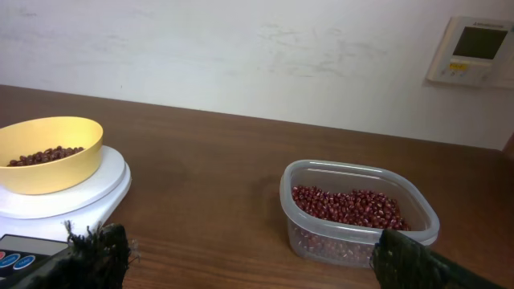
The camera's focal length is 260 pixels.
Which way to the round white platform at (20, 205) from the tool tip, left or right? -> Looks like left.
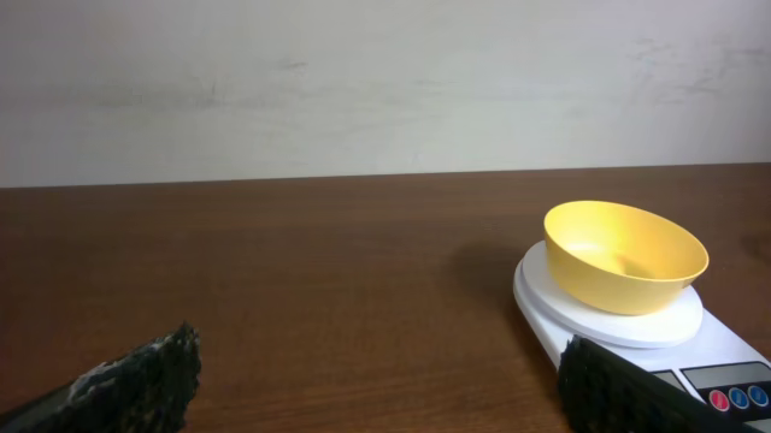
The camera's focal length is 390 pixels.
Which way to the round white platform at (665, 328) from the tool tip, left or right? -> Looks like right.
